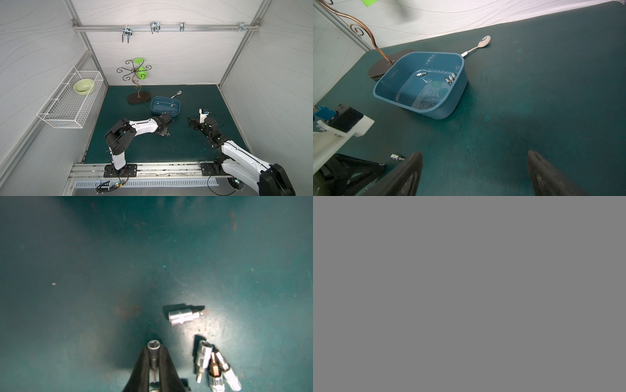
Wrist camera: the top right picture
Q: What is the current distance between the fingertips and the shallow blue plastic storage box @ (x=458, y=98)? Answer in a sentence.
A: Measured from the fingertips, the shallow blue plastic storage box @ (x=458, y=98) is 0.189 m away.
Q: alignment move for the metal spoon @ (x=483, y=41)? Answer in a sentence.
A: The alignment correction needed for the metal spoon @ (x=483, y=41) in the tool frame is 0.042 m to the right and 0.076 m up.
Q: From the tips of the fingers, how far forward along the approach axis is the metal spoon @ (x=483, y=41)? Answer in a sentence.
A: The forward offset of the metal spoon @ (x=483, y=41) from the gripper's fingertips along the gripper's pointing direction is 0.369 m.
